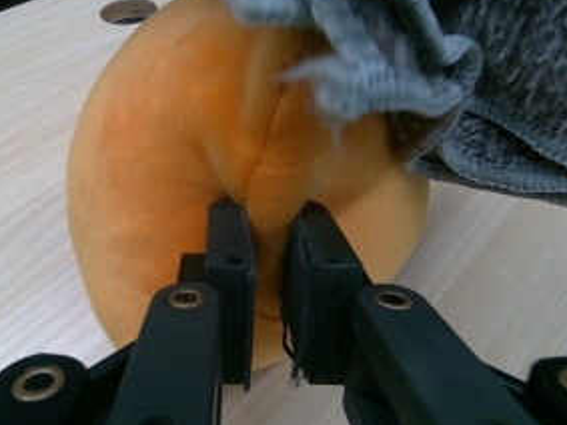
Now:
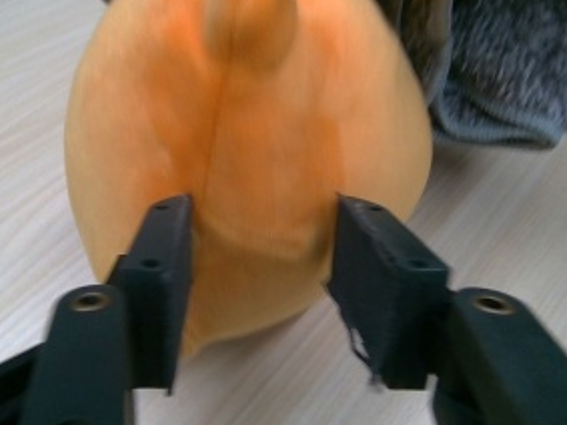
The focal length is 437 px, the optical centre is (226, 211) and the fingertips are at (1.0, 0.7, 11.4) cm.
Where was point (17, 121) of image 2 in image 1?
[12, 133]
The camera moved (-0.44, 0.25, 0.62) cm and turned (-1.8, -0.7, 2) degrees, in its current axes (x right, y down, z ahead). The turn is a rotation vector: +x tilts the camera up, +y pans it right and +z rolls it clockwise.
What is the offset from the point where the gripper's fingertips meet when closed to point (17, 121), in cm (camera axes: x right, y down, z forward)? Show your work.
Same point in image 1: (12, 133)
Lens distortion: small
With the camera's turn undone = (12, 133) rotated by (1.8, 0.7, -2) degrees = (15, 127)
Parallax in y = 127 - 121 = 6 px, too small to triangulate
Depth by eye ≈ 26.9 cm
Right of the camera = (x - centre x) × depth / focal length = (17 - 226) × 26.9 / 437 = -12.9 cm
Down from the camera = (y - centre y) × depth / focal length = (121 - 211) × 26.9 / 437 = -5.5 cm
From the fingertips = (right, down, depth) - fingertips = (-12.9, -5.5, 26.9) - (1.0, 0.7, 11.4) = (-13.9, -6.2, 15.5) cm
Would closing now pinch that exact spot? no
